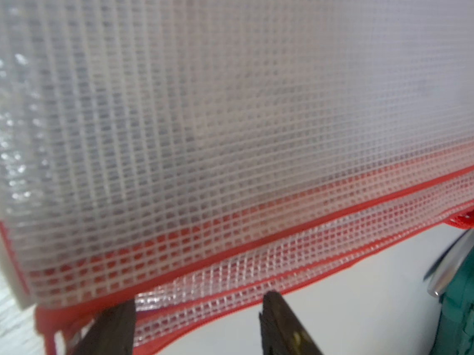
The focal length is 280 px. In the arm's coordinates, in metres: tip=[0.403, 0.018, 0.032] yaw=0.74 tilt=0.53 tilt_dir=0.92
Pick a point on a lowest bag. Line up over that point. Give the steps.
Lowest bag: at (232, 301)
Where the gripper would land: (188, 288)
Offset right in the picture ~ 0.019 m
Offset up in the picture ~ -0.016 m
Picture right, in the arm's axes = (cos(yaw), sin(yaw)) = (cos(0.74), sin(0.74)) = (0.738, 0.674)
Picture up, in the arm's axes = (-sin(yaw), cos(yaw)) = (-0.674, 0.738)
Move = offset right * picture right + offset up * picture up = 0.019 * (0.738, 0.674) + (-0.016) * (-0.674, 0.738) = (0.025, 0.001) m
New position = tip + move = (0.403, 0.018) + (0.025, 0.001) = (0.428, 0.019) m
Length of the move = sqrt(0.025**2 + 0.001**2) = 0.025 m
Lined up already (within 0.02 m)? 0.025 >= 0.02, so no
